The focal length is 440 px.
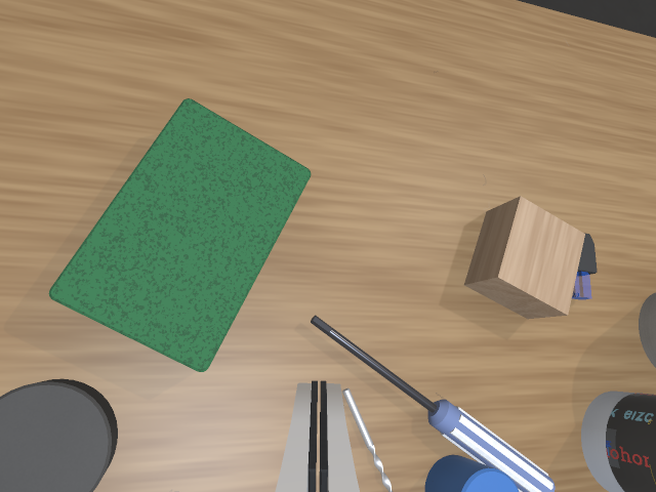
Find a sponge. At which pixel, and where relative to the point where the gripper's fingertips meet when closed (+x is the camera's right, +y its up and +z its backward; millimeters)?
(185,237), offset (-56, 37, -78)

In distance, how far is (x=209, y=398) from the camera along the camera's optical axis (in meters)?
0.19

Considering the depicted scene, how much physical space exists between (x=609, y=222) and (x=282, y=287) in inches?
8.75

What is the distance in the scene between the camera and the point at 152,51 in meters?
0.22

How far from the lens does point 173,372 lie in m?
0.19

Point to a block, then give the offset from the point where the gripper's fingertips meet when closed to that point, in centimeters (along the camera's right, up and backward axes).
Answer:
(526, 259), offset (10.3, 2.7, -13.1)

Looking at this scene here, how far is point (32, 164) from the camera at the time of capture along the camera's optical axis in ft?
0.62

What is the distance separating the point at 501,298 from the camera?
24.3 centimetres

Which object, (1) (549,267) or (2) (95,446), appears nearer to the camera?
(2) (95,446)

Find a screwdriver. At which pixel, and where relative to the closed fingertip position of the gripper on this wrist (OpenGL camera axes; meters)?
(458,426), offset (0.063, -0.052, -0.112)

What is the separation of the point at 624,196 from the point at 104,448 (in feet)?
1.09

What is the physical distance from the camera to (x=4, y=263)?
177 millimetres

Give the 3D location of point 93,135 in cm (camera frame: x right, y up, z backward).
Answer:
(-10.9, 5.1, -20.0)

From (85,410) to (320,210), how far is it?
135 mm

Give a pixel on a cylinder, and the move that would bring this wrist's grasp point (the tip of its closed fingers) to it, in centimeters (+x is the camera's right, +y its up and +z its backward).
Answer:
[40, 441], offset (-9.9, -3.5, -5.3)

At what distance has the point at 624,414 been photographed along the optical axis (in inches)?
9.19

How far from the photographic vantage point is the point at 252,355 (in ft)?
0.66

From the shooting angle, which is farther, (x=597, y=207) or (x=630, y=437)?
(x=597, y=207)

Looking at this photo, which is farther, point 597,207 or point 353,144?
point 597,207

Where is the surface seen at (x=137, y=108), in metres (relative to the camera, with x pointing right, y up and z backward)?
(-0.092, 0.067, -0.210)

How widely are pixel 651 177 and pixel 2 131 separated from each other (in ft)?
1.28
